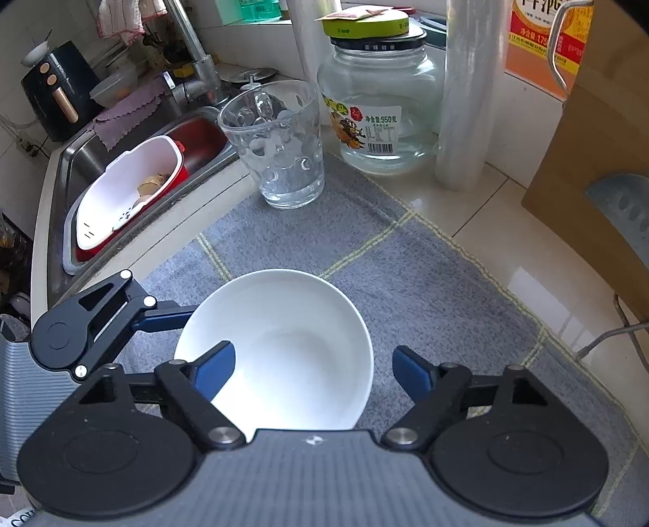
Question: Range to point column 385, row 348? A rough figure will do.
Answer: 19 centimeters

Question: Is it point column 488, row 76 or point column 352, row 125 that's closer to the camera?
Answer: point column 488, row 76

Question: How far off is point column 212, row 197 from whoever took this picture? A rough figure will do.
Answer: 30 centimeters

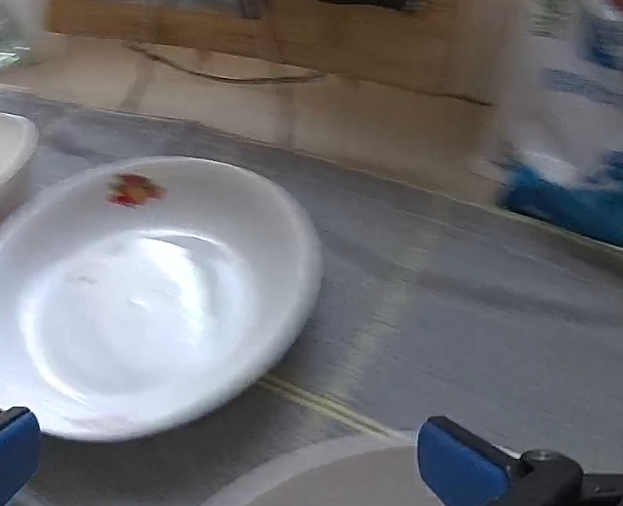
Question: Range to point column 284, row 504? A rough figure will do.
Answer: 19 centimeters

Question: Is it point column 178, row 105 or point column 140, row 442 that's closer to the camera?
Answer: point column 140, row 442

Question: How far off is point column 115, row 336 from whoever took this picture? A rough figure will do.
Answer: 27 centimeters

